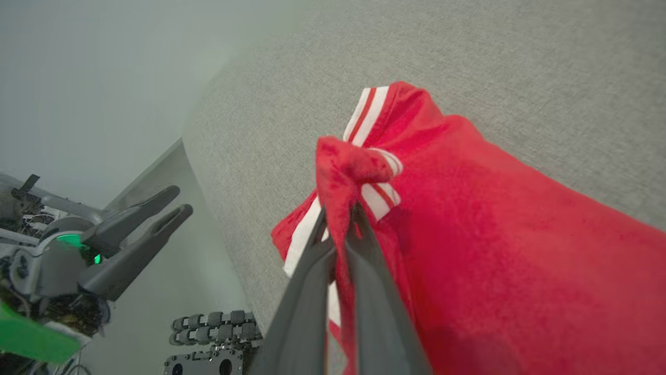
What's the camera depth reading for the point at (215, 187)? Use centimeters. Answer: About 28.0 centimeters.
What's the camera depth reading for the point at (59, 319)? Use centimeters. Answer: About 16.1 centimeters.
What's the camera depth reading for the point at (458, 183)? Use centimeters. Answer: About 15.6 centimeters.
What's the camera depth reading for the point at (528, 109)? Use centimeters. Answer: About 16.4 centimeters.
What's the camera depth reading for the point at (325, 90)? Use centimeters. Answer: About 25.4 centimeters.
